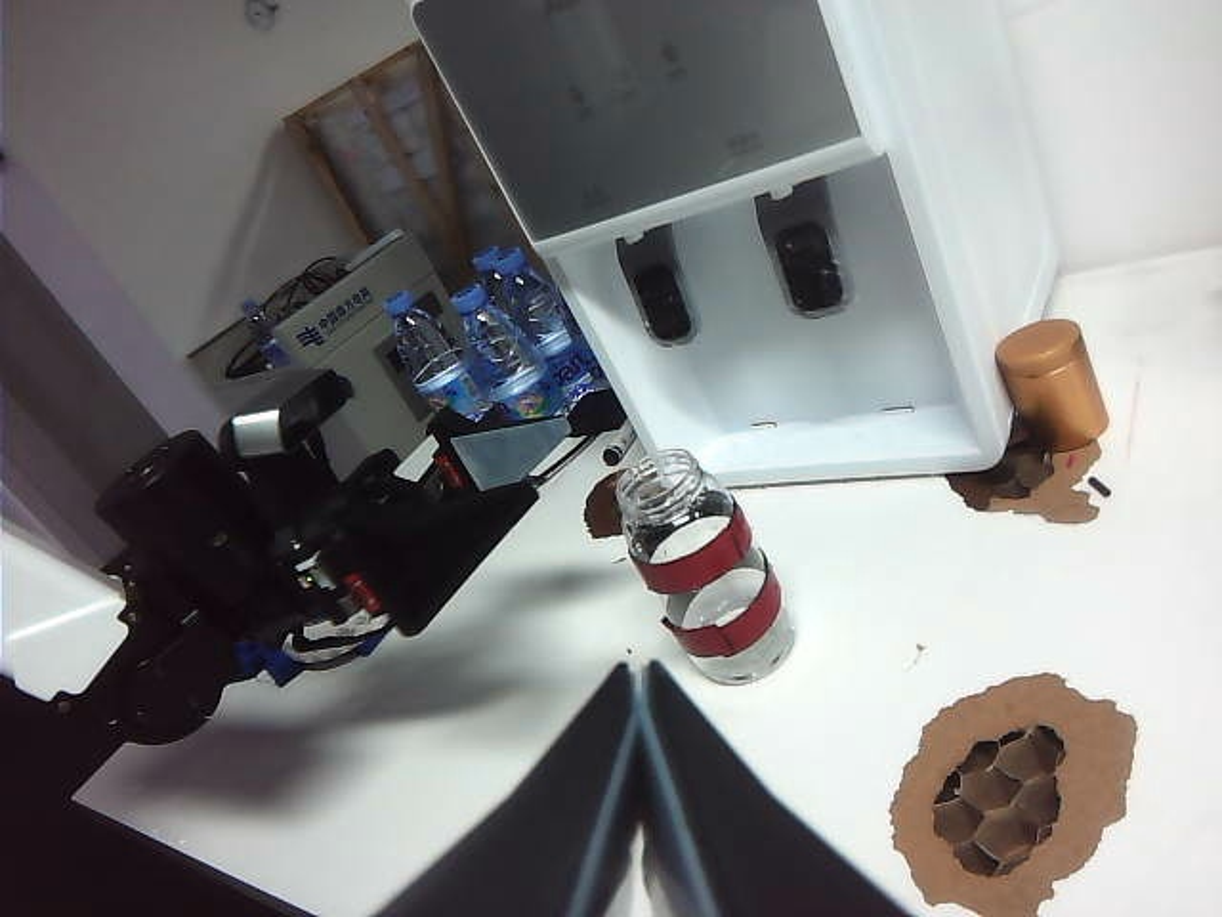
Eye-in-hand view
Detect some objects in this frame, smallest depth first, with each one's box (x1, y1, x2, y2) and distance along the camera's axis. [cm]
- brown honeycomb coaster: [934, 726, 1065, 877], 35.2 cm
- clear glass jar: [617, 449, 794, 684], 43.2 cm
- brown cup: [997, 319, 1109, 451], 48.2 cm
- white water dispenser: [412, 0, 1056, 485], 48.7 cm
- plastic water bottle: [453, 285, 563, 420], 84.2 cm
- plastic water bottle: [495, 248, 607, 407], 88.2 cm
- plastic water bottle: [472, 246, 504, 304], 94.3 cm
- plastic water bottle: [384, 292, 491, 420], 99.6 cm
- plastic water bottle: [241, 298, 290, 369], 237.6 cm
- wooden frame: [283, 42, 472, 273], 268.7 cm

